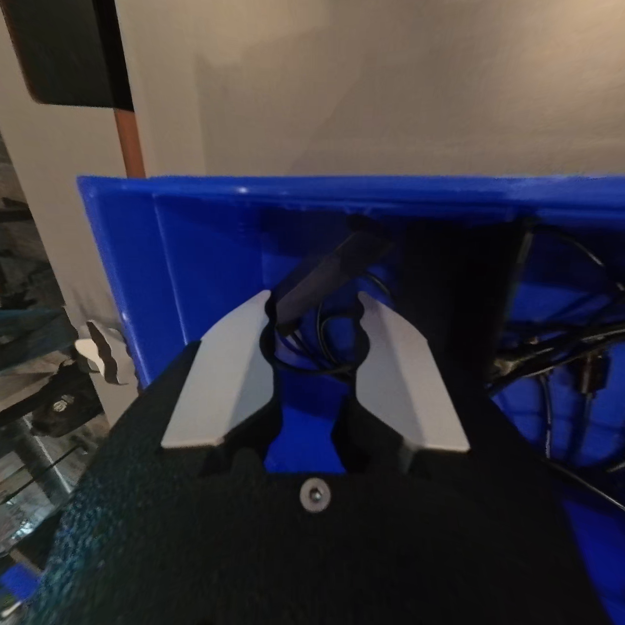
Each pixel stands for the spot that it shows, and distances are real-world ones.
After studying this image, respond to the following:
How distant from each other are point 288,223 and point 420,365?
0.436 feet

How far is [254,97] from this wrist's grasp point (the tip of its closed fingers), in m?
0.126

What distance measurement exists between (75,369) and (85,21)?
2316mm

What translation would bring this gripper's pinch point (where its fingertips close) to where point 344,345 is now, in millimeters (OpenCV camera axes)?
(24, 35, 61)

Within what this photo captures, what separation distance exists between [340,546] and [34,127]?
371 mm

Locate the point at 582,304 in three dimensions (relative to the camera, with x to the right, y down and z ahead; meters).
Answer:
(0.140, -0.004, 0.136)

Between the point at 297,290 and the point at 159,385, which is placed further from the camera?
the point at 297,290

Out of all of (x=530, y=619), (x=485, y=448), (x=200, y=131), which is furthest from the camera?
(x=200, y=131)

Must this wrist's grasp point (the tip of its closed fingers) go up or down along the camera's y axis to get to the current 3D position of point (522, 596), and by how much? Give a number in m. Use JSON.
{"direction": "down", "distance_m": 0.051}

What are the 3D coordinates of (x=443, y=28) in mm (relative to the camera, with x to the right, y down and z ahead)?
(58, -127, 117)

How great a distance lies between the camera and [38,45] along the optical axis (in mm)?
195

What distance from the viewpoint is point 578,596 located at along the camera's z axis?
0.136 feet

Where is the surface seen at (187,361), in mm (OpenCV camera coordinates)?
(-40, 16, 85)

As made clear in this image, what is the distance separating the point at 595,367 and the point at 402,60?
184mm

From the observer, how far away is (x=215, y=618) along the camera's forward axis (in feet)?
0.121

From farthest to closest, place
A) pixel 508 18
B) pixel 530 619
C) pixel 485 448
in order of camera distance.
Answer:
pixel 508 18 → pixel 485 448 → pixel 530 619

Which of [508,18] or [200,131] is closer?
[508,18]

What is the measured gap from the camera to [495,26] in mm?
111

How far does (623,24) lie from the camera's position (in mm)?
100

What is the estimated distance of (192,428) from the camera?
6.5 centimetres

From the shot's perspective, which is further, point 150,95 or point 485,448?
point 150,95

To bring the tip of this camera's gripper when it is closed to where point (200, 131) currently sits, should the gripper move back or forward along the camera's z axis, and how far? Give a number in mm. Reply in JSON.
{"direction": "forward", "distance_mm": 34}

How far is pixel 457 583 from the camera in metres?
0.040

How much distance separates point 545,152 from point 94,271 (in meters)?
0.383

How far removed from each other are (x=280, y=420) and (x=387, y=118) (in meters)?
0.155

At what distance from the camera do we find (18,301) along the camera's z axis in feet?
5.153

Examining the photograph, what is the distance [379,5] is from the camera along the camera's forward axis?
12.1 centimetres
